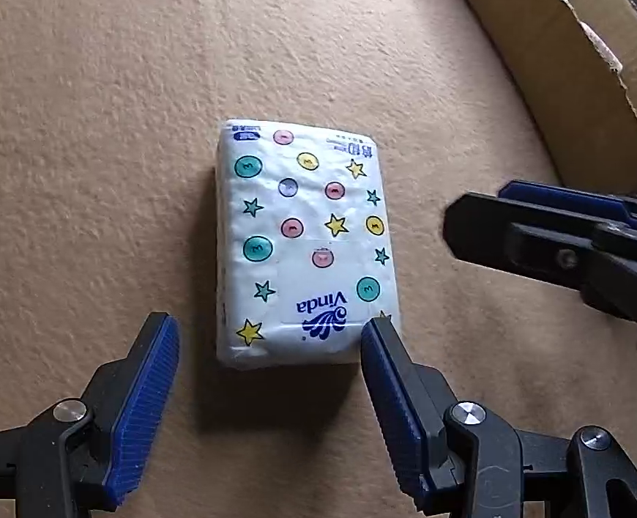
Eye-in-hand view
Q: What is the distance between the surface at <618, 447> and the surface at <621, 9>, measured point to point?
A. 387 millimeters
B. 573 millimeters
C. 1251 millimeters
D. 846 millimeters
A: A
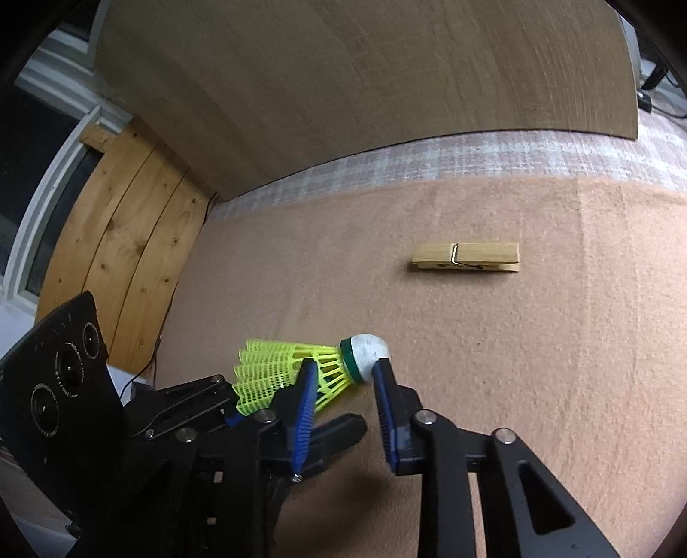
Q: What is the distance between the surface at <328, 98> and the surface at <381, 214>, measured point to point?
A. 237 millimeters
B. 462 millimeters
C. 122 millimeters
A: C
